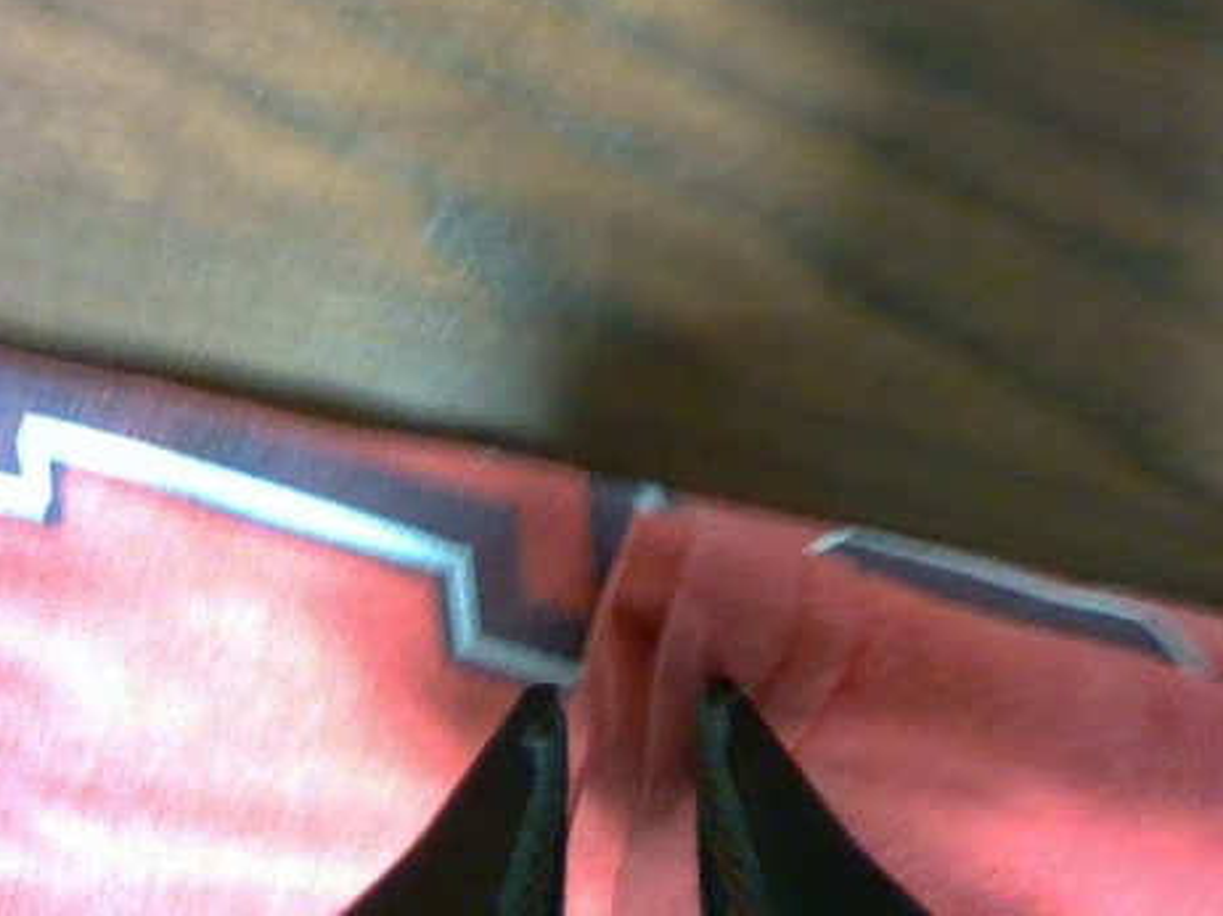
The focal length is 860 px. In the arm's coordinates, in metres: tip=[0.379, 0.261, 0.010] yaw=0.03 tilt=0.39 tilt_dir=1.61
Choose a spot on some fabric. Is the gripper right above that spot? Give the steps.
Fabric: pixel (183, 615)
Where the gripper would land: (623, 730)
Gap right in the picture: about -0.053 m
Gap up in the picture: about 0.013 m
Picture right, in the arm's axes = (cos(yaw), sin(yaw)) = (cos(0.03), sin(0.03)) = (1.000, 0.030)
Picture up, in the arm's axes = (-sin(yaw), cos(yaw)) = (-0.030, 1.000)
Move = gap right * picture right + gap up * picture up = -0.053 * (1.000, 0.030) + 0.013 * (-0.030, 1.000) = (-0.053, 0.011) m
Goal = tip + move = (0.379, 0.261) + (-0.053, 0.011) = (0.326, 0.272) m
Length of the move = sqrt((-0.053)^2 + 0.011^2) = 0.054 m
Lined up (within 0.02 m)? 0.054 >= 0.02, so no
